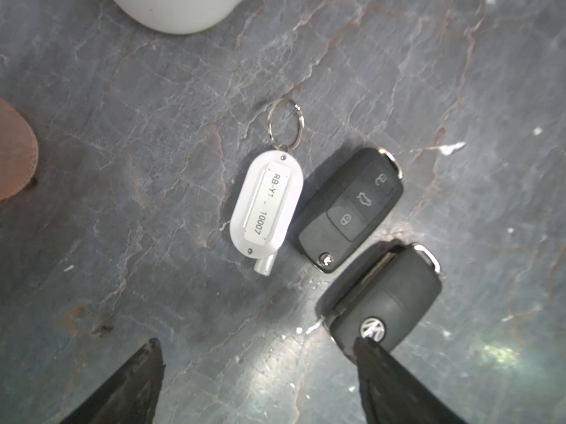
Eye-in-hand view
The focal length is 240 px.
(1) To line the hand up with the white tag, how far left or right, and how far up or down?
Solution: 0.1in to the right, 1.4in up
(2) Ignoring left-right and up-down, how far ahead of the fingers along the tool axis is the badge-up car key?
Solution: 1.1in
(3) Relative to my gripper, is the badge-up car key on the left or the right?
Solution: Right
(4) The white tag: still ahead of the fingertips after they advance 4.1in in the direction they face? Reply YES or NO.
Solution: NO
